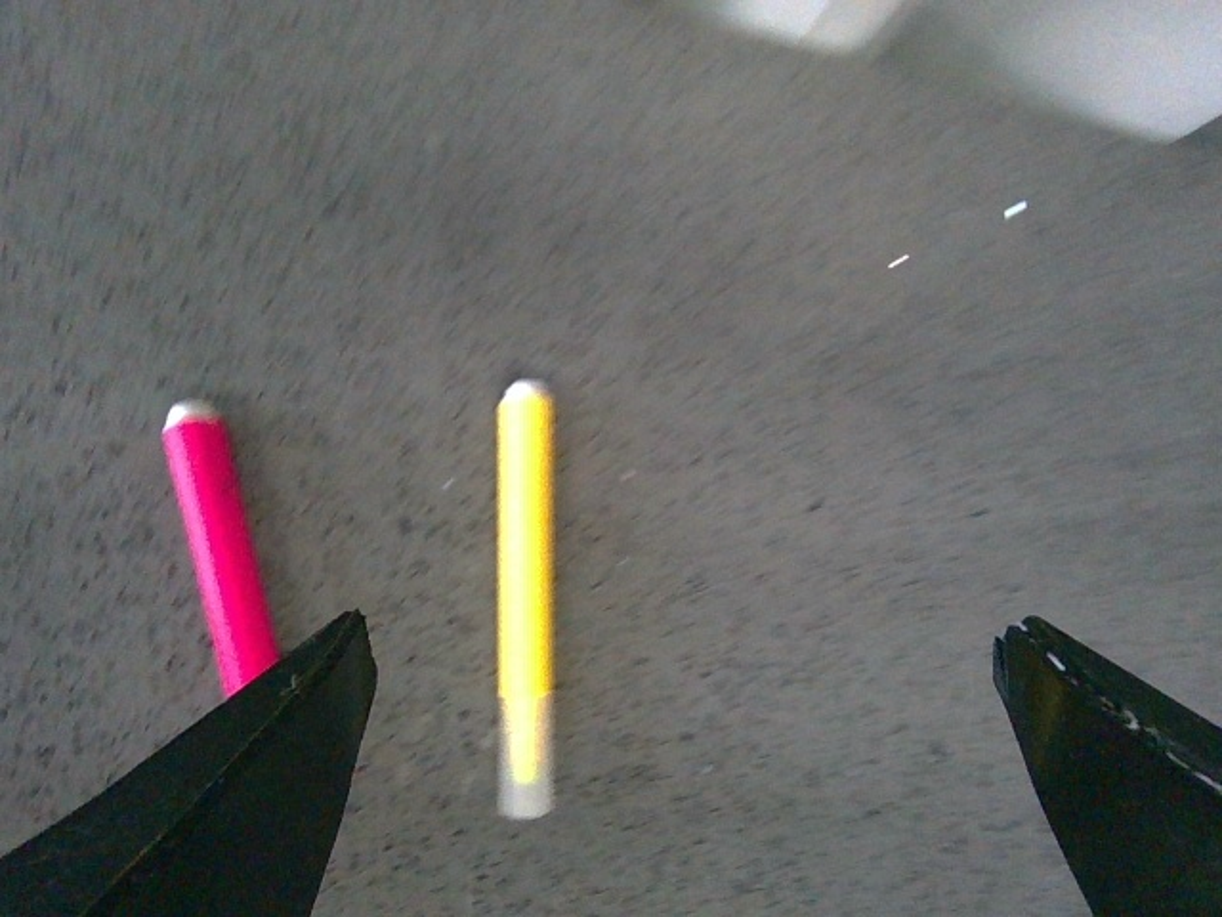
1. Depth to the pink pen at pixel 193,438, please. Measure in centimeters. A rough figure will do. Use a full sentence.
Along the camera's viewing axis, the pink pen at pixel 193,438 is 22 cm out.
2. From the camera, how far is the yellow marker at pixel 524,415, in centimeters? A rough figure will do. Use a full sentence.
The range from the camera to the yellow marker at pixel 524,415 is 24 cm.
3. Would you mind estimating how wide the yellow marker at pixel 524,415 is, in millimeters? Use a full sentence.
To grasp the yellow marker at pixel 524,415, the gripper must open about 16 mm.
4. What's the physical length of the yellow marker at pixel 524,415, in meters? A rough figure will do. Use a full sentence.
The longest measurement of the yellow marker at pixel 524,415 is around 0.14 m.
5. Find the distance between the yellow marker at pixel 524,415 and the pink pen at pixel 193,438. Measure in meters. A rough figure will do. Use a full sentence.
Measured point to point, the yellow marker at pixel 524,415 and the pink pen at pixel 193,438 are 0.10 m apart.
